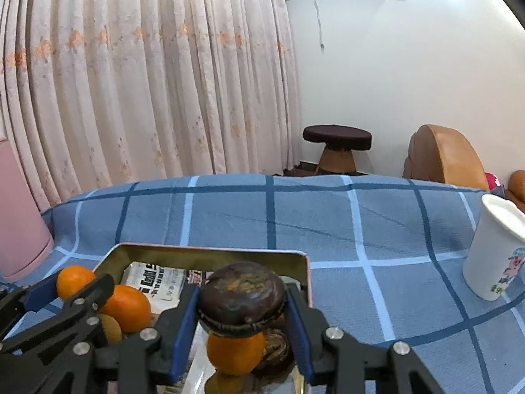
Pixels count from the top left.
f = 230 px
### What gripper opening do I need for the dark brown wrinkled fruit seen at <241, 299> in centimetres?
3.9 cm

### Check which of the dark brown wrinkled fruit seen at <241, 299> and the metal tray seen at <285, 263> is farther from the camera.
The metal tray

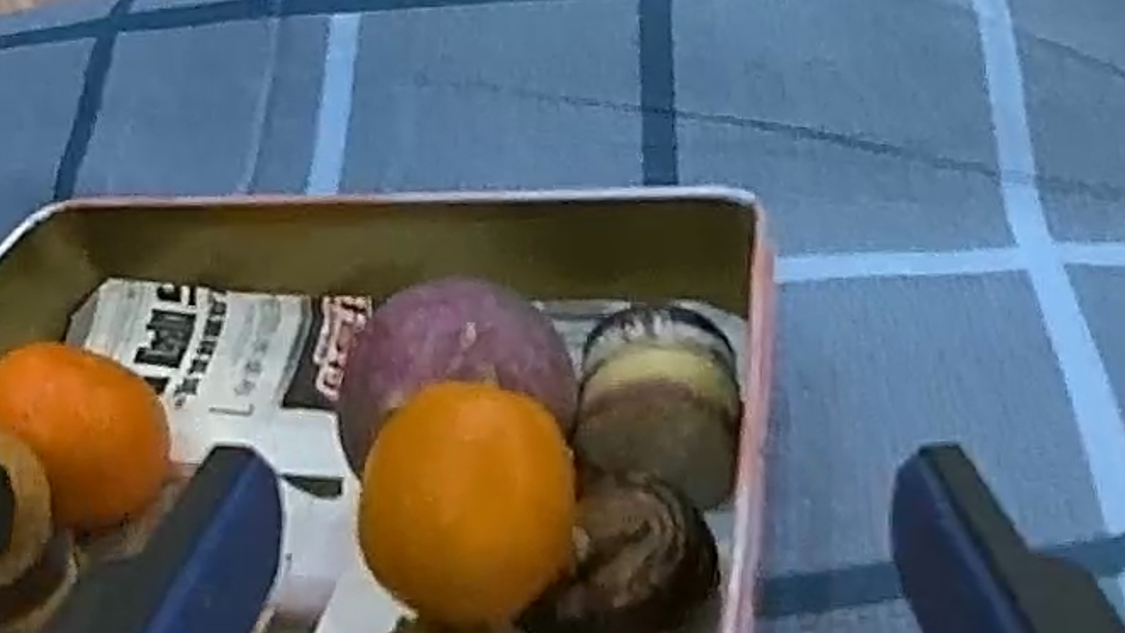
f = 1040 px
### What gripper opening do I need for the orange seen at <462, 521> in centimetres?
3.4 cm

